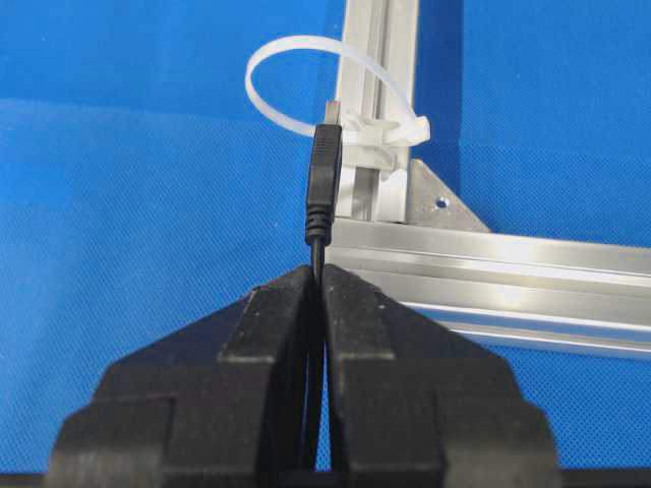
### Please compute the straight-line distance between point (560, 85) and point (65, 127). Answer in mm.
203

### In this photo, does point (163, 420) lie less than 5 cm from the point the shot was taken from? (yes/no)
no

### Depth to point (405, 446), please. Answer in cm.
6.7

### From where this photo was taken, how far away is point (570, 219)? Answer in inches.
9.7

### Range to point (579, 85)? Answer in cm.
27.5

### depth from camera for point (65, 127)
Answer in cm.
26.3

